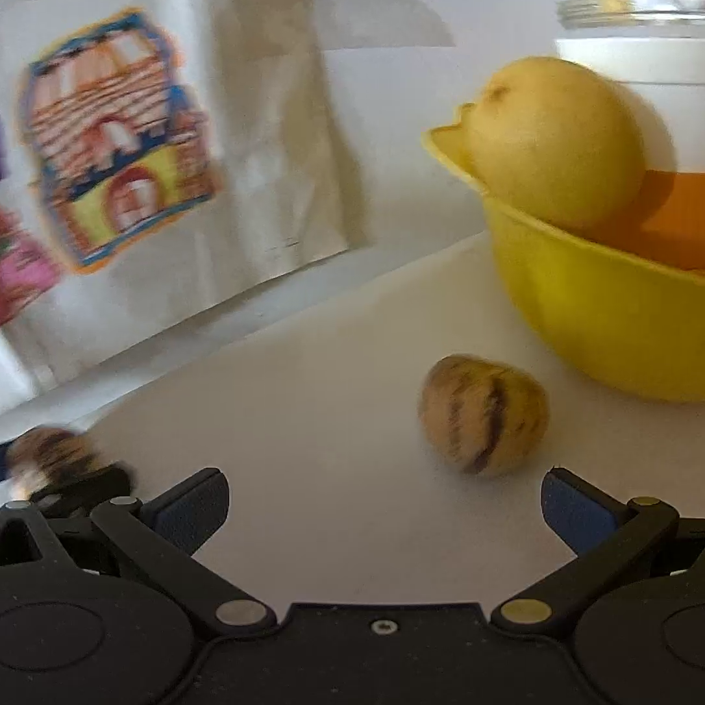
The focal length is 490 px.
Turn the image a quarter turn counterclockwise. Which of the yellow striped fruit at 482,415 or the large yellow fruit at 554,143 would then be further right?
The yellow striped fruit
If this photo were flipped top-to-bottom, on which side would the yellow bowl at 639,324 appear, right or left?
Right
